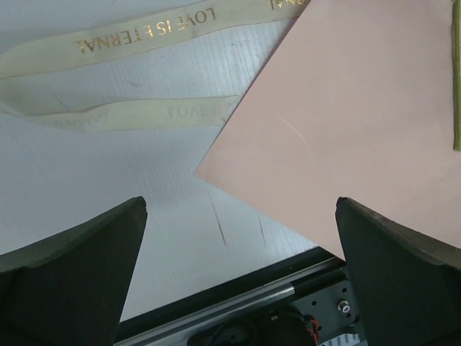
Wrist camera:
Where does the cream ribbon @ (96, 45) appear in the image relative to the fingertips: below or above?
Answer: above
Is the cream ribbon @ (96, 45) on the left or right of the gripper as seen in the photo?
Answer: left
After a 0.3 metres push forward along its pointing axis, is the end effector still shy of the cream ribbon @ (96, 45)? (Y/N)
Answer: N
